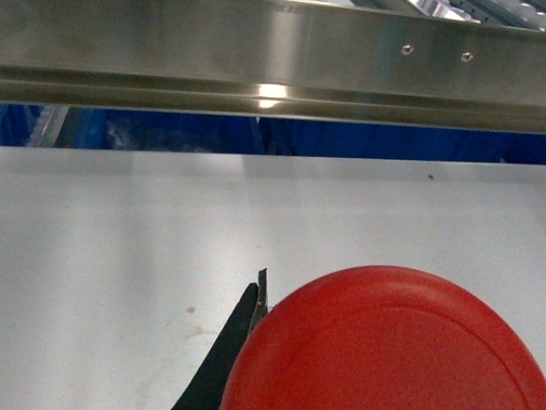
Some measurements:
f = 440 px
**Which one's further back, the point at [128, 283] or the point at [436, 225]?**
The point at [436, 225]

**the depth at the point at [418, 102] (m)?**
Approximately 0.391 m

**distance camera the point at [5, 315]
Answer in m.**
Approximately 0.312 m

